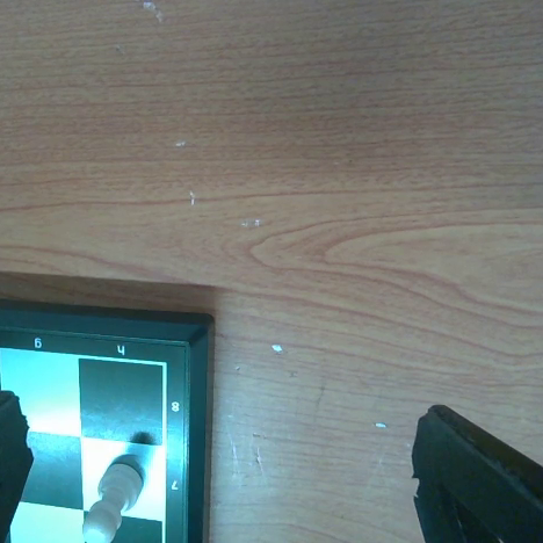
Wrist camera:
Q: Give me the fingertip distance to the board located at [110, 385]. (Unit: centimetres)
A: 8.0 cm
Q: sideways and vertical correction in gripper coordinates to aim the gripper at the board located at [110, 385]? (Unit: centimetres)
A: 4.1 cm to the left, 3.9 cm down
